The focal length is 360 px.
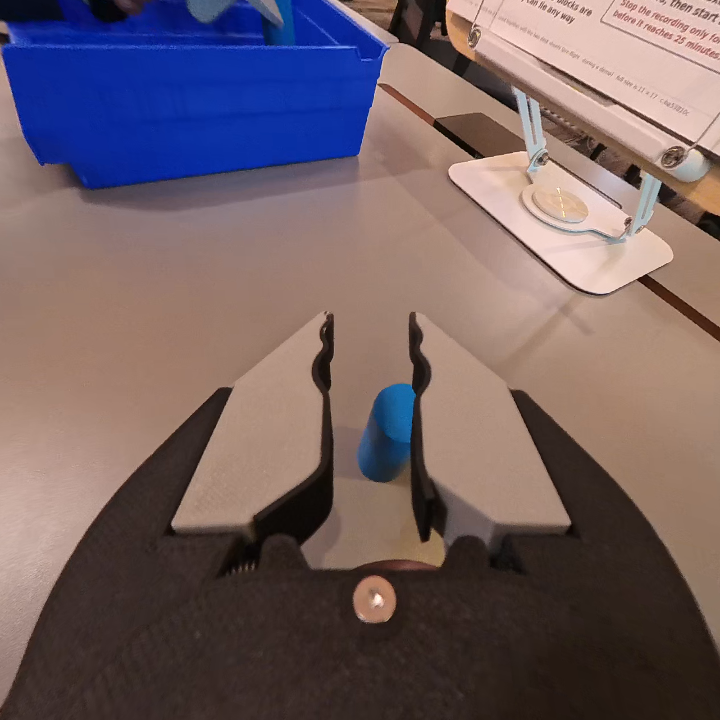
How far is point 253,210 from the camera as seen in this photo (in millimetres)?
327

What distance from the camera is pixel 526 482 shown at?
7.0 cm

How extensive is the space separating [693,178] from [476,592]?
0.293 m

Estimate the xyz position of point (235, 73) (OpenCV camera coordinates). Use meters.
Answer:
(-0.097, -0.226, 0.282)

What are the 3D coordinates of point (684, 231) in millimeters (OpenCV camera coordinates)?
(384, -152, 411)

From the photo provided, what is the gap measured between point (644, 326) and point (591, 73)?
0.204 meters

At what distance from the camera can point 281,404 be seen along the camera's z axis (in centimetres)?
9.0

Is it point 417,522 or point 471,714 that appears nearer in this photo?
point 471,714

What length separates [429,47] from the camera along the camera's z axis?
4.318ft

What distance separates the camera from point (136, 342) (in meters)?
0.237

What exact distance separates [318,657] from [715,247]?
1.876ft

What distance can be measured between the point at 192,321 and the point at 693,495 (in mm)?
346

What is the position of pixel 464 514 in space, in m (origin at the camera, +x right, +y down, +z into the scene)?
(0.019, 0.028, 0.066)

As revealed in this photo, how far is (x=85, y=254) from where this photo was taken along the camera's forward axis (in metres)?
0.272

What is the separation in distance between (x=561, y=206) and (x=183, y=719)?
0.465 m

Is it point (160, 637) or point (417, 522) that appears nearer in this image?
point (160, 637)

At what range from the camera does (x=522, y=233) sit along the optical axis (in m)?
0.357

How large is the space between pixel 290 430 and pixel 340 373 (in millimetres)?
160

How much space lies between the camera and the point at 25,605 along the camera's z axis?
16.1 cm

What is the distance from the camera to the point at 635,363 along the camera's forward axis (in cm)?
28.2
